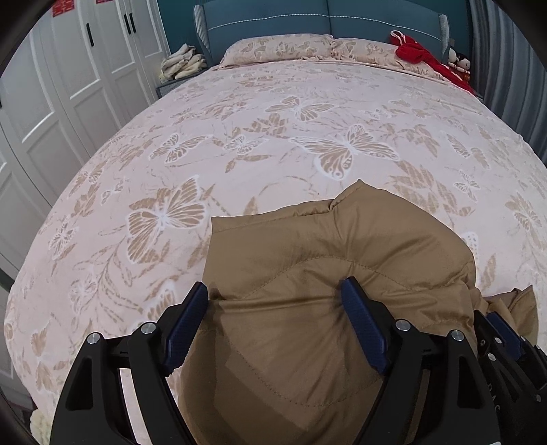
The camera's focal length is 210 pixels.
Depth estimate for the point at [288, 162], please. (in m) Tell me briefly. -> Close to 0.278 m.
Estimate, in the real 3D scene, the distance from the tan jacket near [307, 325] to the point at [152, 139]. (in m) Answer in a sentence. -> It comes to 0.514 m.
